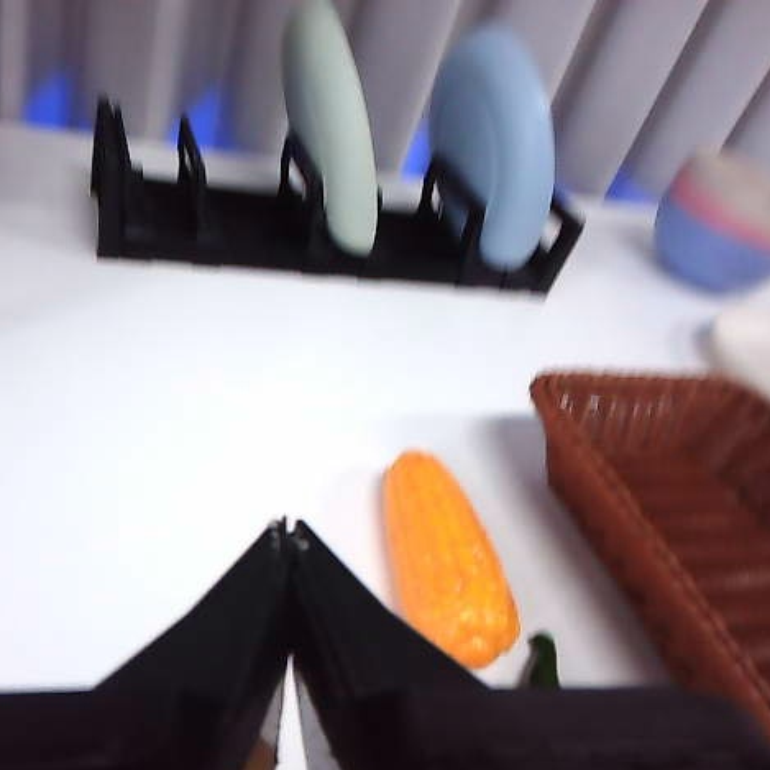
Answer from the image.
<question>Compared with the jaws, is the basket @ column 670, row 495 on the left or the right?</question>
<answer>right</answer>
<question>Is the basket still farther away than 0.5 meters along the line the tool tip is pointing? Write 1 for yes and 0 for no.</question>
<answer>0</answer>
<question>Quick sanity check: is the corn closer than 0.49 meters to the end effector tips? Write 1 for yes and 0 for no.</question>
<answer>1</answer>
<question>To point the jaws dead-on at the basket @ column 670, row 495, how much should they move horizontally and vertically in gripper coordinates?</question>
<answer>0.245 meters to the right, 0.157 meters down</answer>
